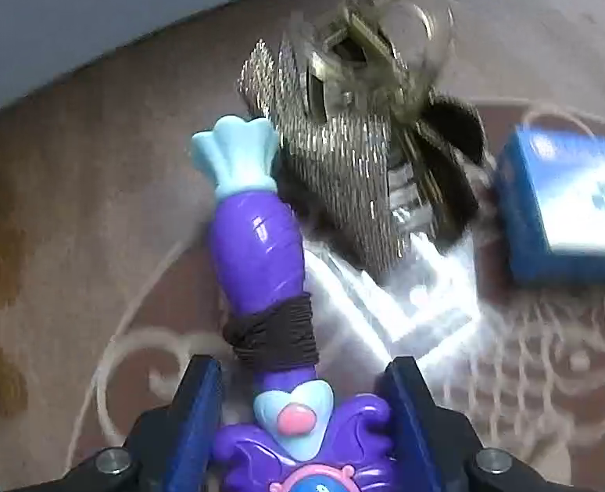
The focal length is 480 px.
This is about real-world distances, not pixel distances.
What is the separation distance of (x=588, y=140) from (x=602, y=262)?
0.131 ft

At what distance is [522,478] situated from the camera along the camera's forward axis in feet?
0.232

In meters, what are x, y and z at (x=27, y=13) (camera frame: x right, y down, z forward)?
(-0.104, -0.088, 0.146)

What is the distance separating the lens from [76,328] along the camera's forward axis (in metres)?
0.135

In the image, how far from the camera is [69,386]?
12.8 cm

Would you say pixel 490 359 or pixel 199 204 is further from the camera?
pixel 199 204

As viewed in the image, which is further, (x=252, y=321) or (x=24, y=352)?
(x=24, y=352)

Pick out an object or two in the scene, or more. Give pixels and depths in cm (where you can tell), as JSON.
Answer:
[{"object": "dark hair band", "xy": [275, 335]}, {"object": "sparkly silver bow", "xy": [338, 163], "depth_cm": 12.5}, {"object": "toy wand", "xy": [283, 398], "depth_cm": 10.3}]

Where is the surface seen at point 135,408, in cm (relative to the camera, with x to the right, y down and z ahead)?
(-4.7, 4.6, 12.6)

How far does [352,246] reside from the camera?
14.3 cm

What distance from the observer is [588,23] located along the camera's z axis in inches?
7.89

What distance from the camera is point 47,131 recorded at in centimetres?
16.6

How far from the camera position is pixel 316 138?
0.412 ft

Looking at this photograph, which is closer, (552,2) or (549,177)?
(549,177)

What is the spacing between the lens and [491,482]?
71 millimetres

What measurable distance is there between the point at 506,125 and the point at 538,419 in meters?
0.107

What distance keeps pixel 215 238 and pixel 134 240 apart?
0.044m

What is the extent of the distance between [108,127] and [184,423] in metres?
0.121
